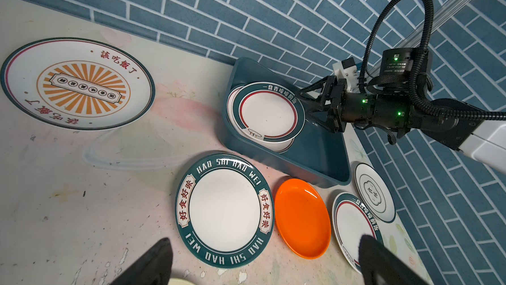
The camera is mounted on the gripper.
**Question:** What translation, sideways and vertical only, points the jaws at the white sunburst plate @ column 74, row 82?
**Answer:** Left 12 inches, up 1 inch

**Question:** After going 4.2 inches forward, am I still short of the white sunburst plate @ column 74, row 82? Answer yes or no.
**Answer:** Yes

